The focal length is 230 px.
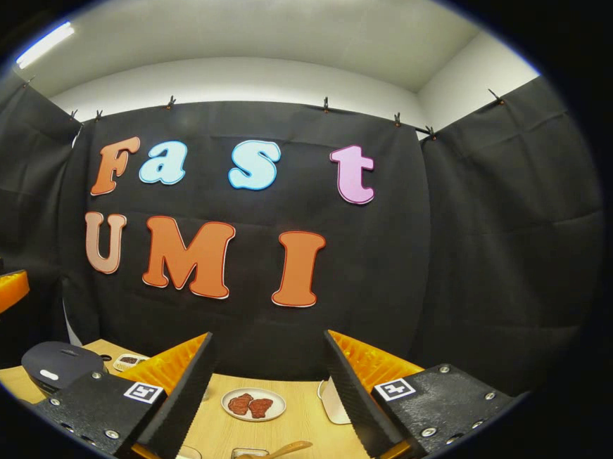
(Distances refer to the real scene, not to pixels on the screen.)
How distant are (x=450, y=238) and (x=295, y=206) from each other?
0.651m

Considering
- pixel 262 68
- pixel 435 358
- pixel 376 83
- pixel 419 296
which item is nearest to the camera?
pixel 435 358

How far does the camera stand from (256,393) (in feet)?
1.727

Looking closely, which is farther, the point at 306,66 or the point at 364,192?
the point at 306,66

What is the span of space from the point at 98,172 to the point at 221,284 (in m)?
0.835

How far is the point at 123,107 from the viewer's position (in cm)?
92.6

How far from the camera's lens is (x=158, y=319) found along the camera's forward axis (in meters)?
0.678

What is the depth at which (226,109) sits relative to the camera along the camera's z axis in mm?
845

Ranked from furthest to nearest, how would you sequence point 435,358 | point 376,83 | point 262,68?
point 376,83
point 262,68
point 435,358

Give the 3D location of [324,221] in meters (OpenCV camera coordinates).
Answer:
(0.064, -0.034, 0.814)

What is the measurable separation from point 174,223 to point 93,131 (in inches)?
33.91

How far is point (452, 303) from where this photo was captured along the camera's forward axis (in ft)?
2.235

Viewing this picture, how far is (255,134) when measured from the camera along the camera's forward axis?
2.741 ft

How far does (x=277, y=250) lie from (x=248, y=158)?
0.413 m

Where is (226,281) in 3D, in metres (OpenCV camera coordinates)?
(-0.273, 0.208, 0.735)

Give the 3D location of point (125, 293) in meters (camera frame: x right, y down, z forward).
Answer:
(-0.717, 0.298, 0.664)

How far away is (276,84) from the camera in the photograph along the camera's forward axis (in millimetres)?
1292

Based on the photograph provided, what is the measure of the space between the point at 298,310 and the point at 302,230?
32.2 centimetres

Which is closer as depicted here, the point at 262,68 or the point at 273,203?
the point at 273,203

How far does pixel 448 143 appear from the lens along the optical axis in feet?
3.085

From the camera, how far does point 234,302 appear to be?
2.387 ft

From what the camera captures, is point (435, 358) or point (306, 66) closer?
point (435, 358)

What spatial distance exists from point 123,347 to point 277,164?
3.711ft
